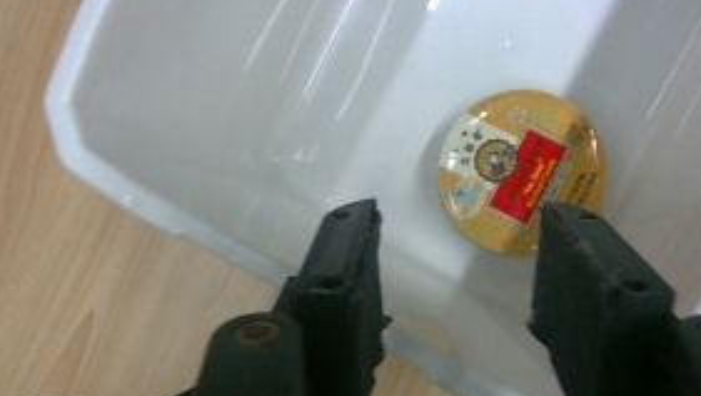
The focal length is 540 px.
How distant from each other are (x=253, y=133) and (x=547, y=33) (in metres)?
0.144

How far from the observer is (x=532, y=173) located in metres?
0.220

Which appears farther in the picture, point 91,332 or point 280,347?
point 91,332

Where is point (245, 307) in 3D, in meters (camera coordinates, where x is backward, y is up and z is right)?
(-0.276, -0.055, -0.052)

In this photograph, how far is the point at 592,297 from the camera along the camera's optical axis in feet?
0.254

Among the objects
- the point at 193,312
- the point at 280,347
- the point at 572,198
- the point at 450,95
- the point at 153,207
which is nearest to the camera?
the point at 280,347

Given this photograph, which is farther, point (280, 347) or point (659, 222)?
point (659, 222)

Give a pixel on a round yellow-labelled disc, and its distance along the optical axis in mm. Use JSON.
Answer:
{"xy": [520, 170], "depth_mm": 221}

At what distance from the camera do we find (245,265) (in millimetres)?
140

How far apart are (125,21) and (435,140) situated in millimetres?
141

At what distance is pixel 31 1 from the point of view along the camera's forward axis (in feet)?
1.023

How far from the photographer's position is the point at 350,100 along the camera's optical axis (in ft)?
0.868

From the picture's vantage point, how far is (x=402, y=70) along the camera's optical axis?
0.853 ft

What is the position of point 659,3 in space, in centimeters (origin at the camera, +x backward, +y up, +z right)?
(-23.6, 8.9, 14.0)

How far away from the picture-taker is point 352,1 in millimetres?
265

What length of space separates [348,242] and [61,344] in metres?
0.267

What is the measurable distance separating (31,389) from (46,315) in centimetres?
4.2

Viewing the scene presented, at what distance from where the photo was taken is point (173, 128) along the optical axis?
197mm
